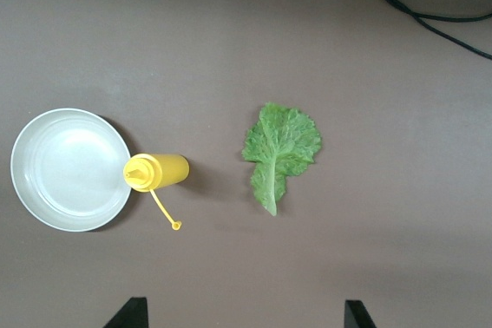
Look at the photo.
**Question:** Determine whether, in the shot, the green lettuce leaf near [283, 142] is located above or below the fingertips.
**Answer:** In the shot, the green lettuce leaf near [283, 142] is above the fingertips.

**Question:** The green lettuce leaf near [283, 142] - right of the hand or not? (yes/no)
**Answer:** yes

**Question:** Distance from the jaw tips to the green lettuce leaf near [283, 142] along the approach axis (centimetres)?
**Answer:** It's 37.9 centimetres.

